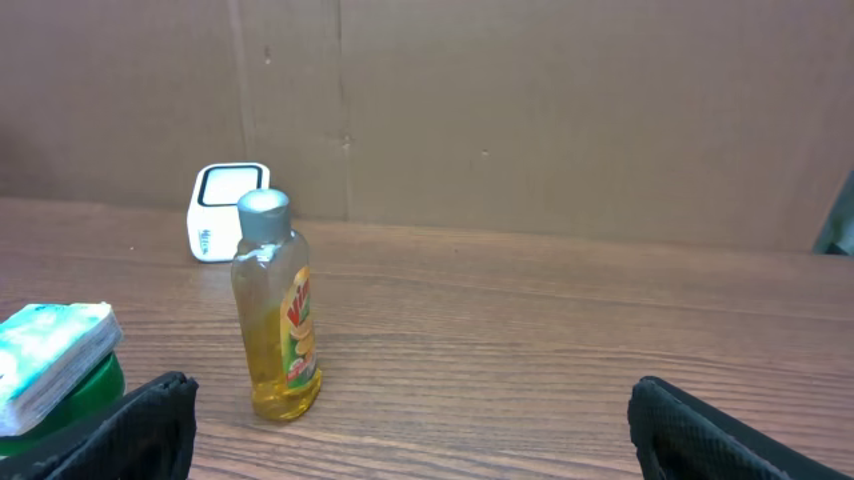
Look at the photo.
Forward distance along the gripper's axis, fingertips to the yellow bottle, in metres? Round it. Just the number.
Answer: 0.17
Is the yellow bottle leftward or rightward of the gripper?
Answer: left
